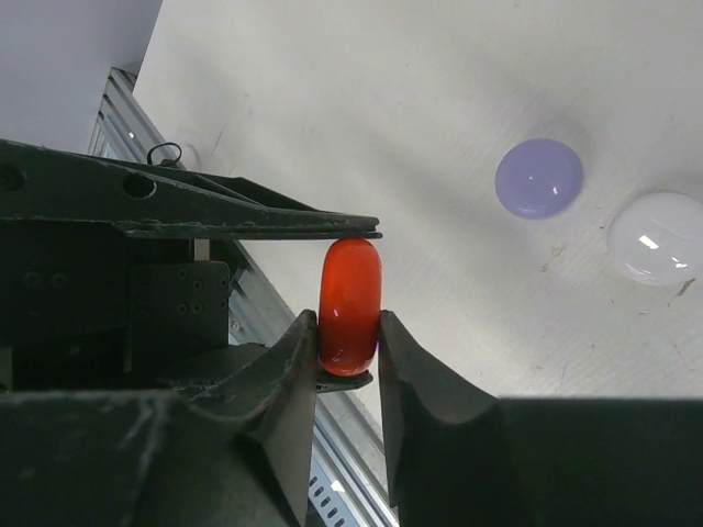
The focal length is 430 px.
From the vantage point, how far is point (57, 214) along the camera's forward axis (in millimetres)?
123

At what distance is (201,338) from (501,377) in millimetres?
205

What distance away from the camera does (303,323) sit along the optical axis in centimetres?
12.5

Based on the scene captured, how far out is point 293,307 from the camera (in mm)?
412

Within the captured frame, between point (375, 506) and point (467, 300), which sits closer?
point (467, 300)

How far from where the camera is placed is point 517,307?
0.285 meters

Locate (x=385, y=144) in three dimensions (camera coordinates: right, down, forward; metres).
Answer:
(0.025, -0.098, 0.341)

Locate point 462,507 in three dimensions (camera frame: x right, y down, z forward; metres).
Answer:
(0.012, 0.026, 0.046)

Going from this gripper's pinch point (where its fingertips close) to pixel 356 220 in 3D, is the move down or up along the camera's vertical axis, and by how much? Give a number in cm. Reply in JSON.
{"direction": "up", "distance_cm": 3.4}

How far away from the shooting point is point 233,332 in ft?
1.550

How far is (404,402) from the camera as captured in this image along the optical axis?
72 mm

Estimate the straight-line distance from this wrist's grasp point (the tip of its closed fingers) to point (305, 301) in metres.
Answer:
0.257

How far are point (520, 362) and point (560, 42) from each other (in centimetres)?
20.5

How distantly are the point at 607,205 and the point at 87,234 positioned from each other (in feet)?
0.869

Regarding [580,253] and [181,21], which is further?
[181,21]

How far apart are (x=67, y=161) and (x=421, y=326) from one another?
25.9 cm

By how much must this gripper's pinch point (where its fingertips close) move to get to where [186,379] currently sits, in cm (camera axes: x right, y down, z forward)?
(-5.8, 2.2, 0.2)

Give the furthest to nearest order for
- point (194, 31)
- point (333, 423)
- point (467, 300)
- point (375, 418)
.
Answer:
1. point (194, 31)
2. point (333, 423)
3. point (375, 418)
4. point (467, 300)

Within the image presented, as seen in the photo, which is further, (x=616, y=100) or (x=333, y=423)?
(x=333, y=423)

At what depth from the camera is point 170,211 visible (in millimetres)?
138

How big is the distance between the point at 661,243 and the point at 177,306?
24.1 cm

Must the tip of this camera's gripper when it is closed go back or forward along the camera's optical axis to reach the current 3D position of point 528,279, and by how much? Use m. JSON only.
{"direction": "forward", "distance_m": 0.130}

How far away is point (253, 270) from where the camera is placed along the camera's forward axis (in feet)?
1.465

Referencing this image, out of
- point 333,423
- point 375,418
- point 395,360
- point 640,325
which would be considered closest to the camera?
point 395,360

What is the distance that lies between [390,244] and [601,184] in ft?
0.498

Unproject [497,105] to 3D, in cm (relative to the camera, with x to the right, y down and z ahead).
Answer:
(9.7, -10.8, 28.6)

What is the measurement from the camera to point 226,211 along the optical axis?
0.467 ft
